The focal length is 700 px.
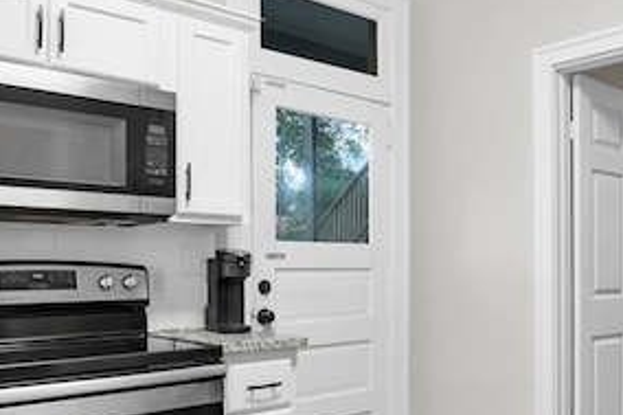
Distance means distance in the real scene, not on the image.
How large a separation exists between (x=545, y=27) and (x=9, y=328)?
97.3 inches

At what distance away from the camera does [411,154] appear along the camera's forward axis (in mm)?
3722

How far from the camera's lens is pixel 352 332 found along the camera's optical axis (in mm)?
3393

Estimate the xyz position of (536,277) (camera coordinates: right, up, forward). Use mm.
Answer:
(1032, -321, 3103)

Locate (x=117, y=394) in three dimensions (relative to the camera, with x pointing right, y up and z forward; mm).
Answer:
(-523, -515, 1966)

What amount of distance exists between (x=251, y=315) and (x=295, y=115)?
935 mm

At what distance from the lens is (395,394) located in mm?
3526

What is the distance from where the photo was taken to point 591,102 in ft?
10.5

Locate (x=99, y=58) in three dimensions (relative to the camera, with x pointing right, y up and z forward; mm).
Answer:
(-648, 456, 2372)

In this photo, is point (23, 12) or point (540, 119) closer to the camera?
point (23, 12)

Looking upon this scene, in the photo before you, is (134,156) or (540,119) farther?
(540,119)

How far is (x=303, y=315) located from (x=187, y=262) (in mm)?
659

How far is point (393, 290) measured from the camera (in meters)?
3.56

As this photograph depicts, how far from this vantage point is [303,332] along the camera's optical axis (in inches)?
126

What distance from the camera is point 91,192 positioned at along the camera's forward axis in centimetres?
228

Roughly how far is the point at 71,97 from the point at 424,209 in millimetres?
1942

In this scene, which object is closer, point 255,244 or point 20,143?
point 20,143

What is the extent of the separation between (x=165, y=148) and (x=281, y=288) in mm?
1009

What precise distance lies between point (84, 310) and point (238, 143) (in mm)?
787

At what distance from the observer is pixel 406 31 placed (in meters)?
3.75

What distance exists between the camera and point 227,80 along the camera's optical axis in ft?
8.67
